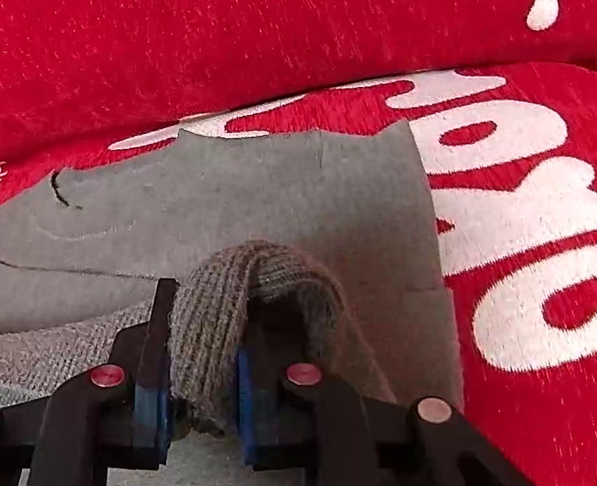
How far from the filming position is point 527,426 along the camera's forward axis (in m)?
0.159

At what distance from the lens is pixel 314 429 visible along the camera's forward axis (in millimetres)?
72

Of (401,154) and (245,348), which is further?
(401,154)

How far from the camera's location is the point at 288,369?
8.6 centimetres

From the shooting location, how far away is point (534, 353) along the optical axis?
6.99 inches

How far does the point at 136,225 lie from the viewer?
10.77 inches

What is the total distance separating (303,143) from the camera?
0.910 ft

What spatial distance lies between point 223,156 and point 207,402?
22.6 centimetres

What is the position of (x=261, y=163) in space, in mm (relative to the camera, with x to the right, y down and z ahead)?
(-24, -52, 278)

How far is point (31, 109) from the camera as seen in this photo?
29.3cm

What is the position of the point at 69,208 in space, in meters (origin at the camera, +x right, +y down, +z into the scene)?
(-0.178, -0.024, 0.302)

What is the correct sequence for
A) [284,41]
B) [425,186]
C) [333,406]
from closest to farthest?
[333,406] → [425,186] → [284,41]

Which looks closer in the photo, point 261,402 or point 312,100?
point 261,402

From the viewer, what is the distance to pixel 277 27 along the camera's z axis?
0.837 feet

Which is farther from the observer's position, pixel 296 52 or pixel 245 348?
pixel 296 52

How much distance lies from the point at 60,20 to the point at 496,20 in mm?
314

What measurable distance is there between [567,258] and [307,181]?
15.9 cm

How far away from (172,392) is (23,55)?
30.6 centimetres

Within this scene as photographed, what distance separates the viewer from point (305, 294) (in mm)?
115

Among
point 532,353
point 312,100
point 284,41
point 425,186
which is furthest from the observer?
point 312,100

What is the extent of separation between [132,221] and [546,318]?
258 millimetres

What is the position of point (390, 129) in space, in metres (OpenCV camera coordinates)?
(0.055, -0.063, 0.239)

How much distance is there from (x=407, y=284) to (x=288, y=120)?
177mm
